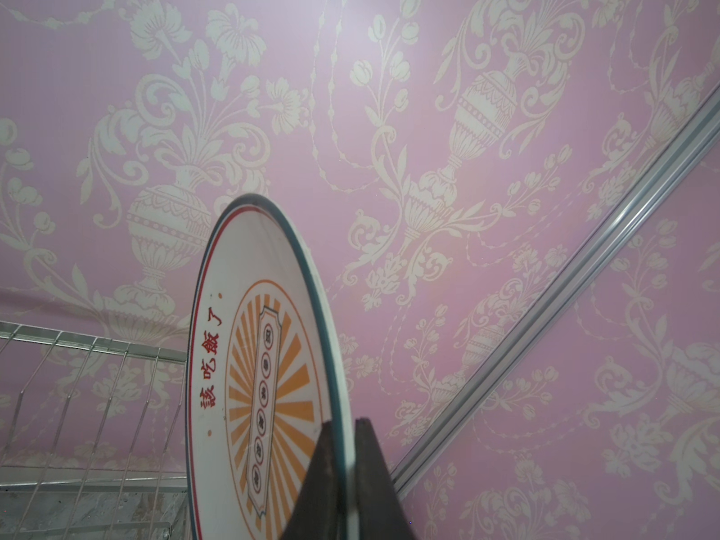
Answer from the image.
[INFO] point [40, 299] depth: 31.4 centimeters
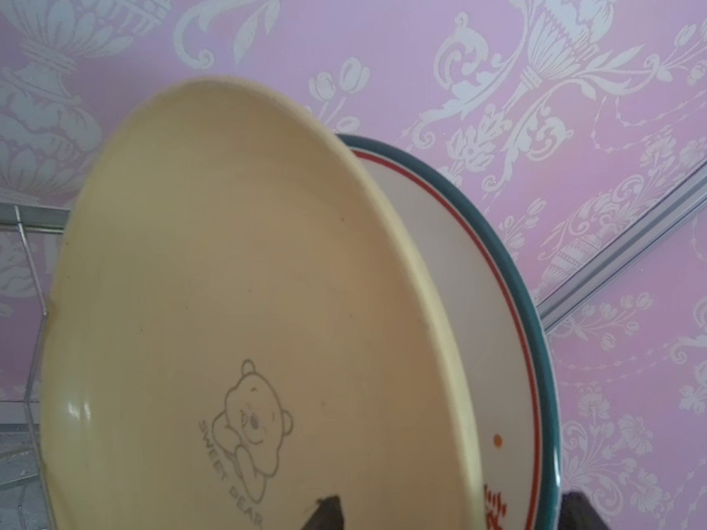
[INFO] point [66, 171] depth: 33.9 centimeters
